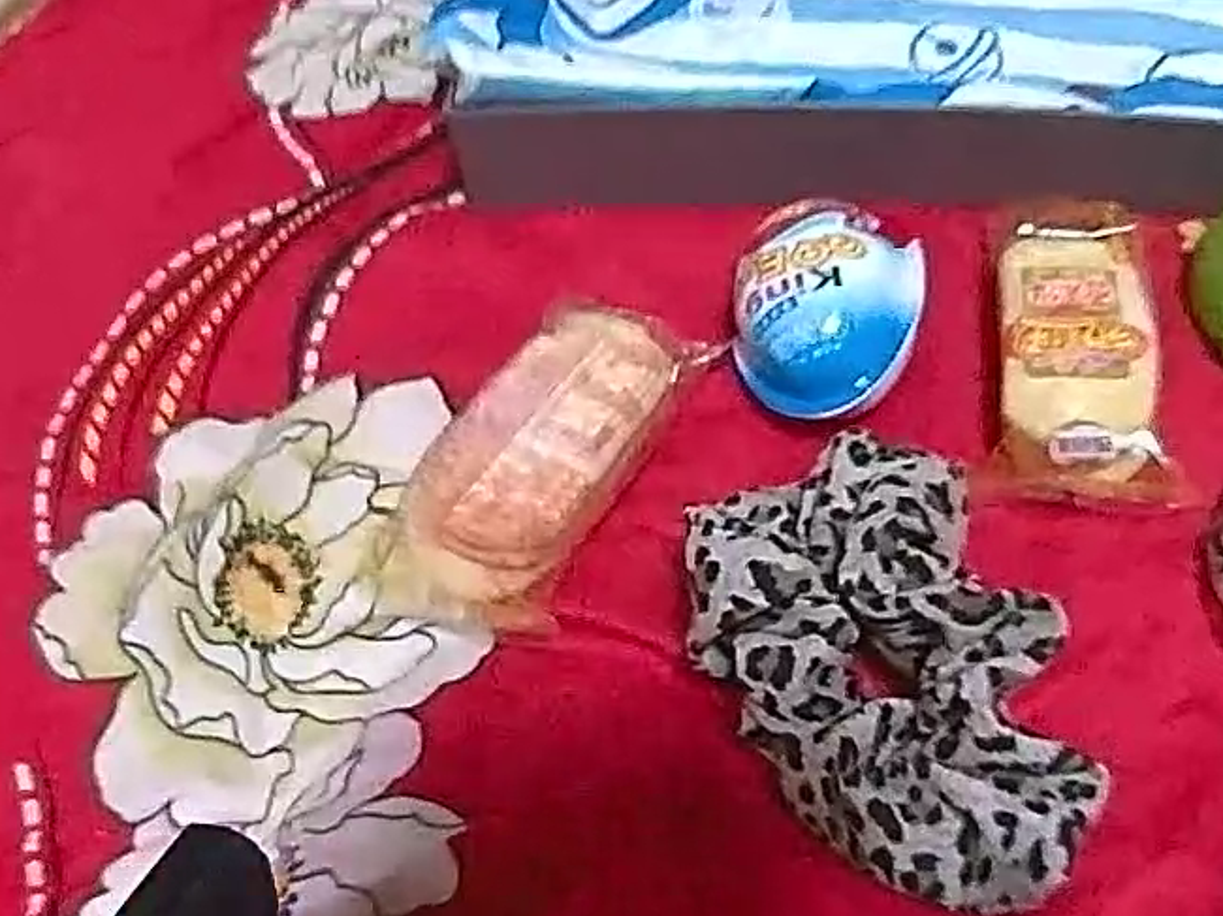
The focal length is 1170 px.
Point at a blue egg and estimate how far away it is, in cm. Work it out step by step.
Position in the image: (828, 335)
Edges: (732, 312), (922, 319)
Size in pixels = sqrt((922 - 732)**2 + (319 - 312)**2) = 190 px
True size ~ 4.7 cm
Distance = focal length * true size / size in pixels = 1170 * 4.7 / 190 = 28.9 cm
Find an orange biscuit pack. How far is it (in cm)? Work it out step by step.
Position in the image: (537, 463)
Edges: (458, 414), (604, 514)
Size in pixels = sqrt((604 - 458)**2 + (514 - 414)**2) = 177 px
True size ~ 4.2 cm
Distance = focal length * true size / size in pixels = 1170 * 4.2 / 177 = 27.8 cm
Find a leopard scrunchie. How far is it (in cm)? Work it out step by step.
Position in the image: (885, 679)
Edges: (770, 770), (1042, 595)
Size in pixels = sqrt((1042 - 770)**2 + (770 - 595)**2) = 323 px
True size ~ 6.3 cm
Distance = focal length * true size / size in pixels = 1170 * 6.3 / 323 = 22.8 cm
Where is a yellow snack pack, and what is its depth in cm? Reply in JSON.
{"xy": [1073, 360], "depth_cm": 27.9}
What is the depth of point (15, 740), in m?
0.23
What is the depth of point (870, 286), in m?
0.28
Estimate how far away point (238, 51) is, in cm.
37.5
